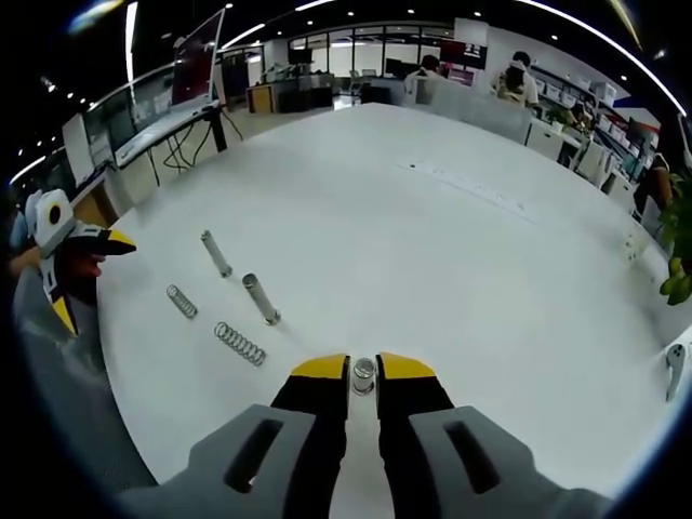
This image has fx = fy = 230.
the point at (335, 287) compared to the point at (357, 200), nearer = point at (335, 287)
the point at (521, 265) compared to the point at (186, 154), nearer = point at (521, 265)
the point at (209, 236) compared to the point at (441, 124), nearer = point at (209, 236)
the point at (335, 84) depth estimate (cm) = 450.9
est. distance the point at (335, 84) to the point at (186, 154) (cm) = 386.8
spatial distance the point at (335, 287) to the point at (209, 236) (cm) = 13.4
